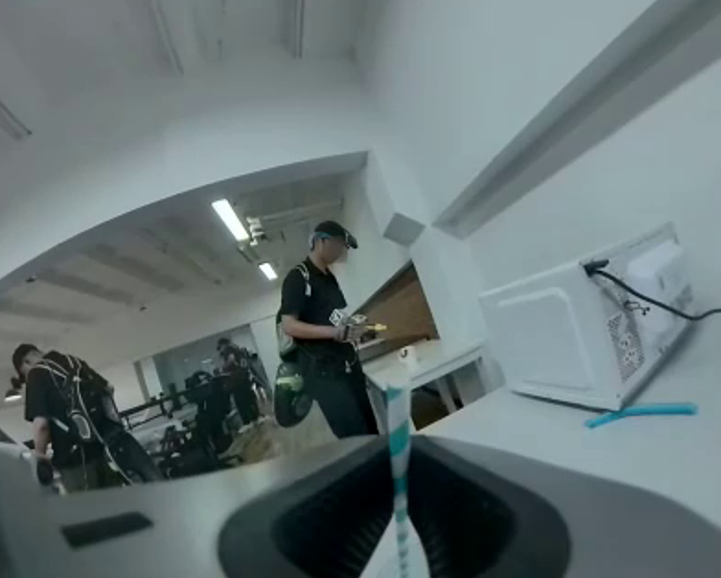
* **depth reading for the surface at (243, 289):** 4812 mm
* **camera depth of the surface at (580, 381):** 354 mm
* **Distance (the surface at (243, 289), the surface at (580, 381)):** 5073 mm
